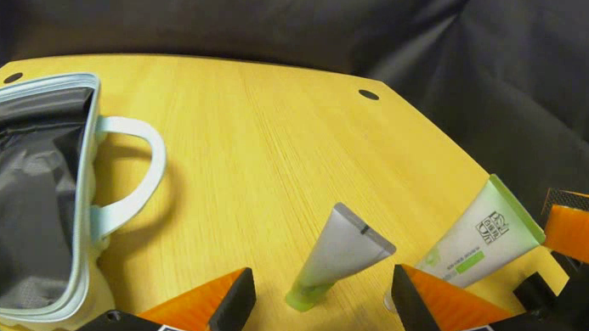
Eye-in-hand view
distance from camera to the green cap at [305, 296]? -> about 17.4 cm
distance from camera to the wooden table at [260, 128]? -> about 41.0 cm
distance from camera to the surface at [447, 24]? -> about 66.5 cm
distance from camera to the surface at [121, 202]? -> about 17.2 cm
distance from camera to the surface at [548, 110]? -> about 49.2 cm
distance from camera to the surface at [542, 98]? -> about 50.2 cm
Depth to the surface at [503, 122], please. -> about 62.5 cm
